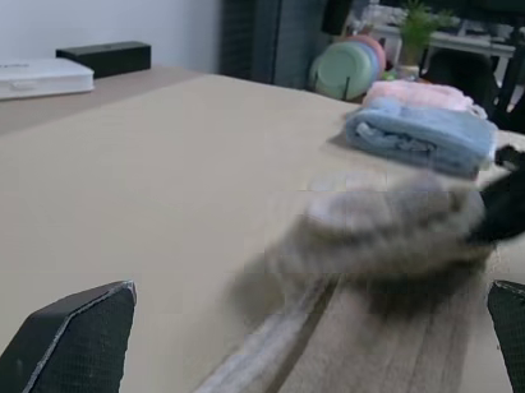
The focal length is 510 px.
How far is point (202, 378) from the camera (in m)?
0.23
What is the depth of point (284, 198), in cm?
42.7
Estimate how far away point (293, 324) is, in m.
0.26
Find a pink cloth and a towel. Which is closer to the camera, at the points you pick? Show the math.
Pink cloth: pixel (413, 93), depth ≈ 68.5 cm
Towel: pixel (452, 143), depth ≈ 53.6 cm
Depths: 53.6 < 68.5
Closer to the camera: towel
